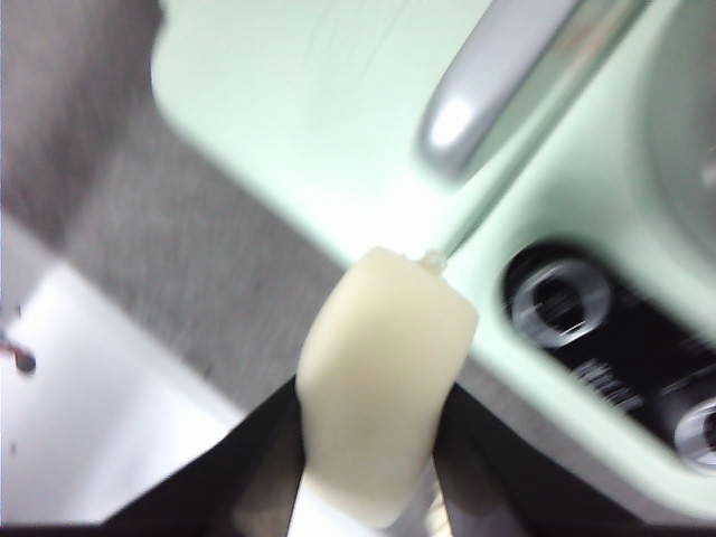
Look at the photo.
Quick check: how far is the spot at pixel [517, 63] from the spot at pixel [486, 298]?
[A] 0.177 m
[B] 0.284 m
[C] 0.110 m
=> C
How far back from the lens is the spot at pixel [624, 43]?
[A] 0.337 m
[B] 0.550 m
[C] 0.206 m
=> C
Checking: how far is the spot at pixel [624, 423] from the spot at pixel [699, 274]?
[A] 0.156 m
[B] 0.033 m
[C] 0.072 m
=> C
Could you estimate how much farther the spot at pixel [486, 298] is from the camera than the spot at pixel [533, 135]?
[A] 0.018 m
[B] 0.078 m
[C] 0.037 m
=> C
How far away from the viewer does the spot at pixel [337, 128] sit?
[A] 0.444 m
[B] 0.205 m
=> B
